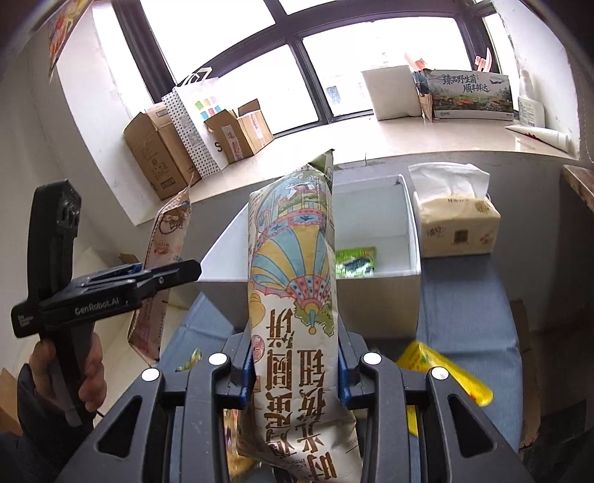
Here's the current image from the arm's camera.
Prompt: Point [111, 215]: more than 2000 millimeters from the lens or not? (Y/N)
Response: N

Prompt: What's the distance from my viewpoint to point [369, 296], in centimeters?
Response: About 20.6 centimeters from the camera.

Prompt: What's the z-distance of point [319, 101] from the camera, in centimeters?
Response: That's 77.3 centimeters.

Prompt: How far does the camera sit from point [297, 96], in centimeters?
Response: It's about 79.8 centimeters away.

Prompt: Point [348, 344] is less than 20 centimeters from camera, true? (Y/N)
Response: Y

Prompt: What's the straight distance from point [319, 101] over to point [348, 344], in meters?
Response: It comes to 0.962 meters.

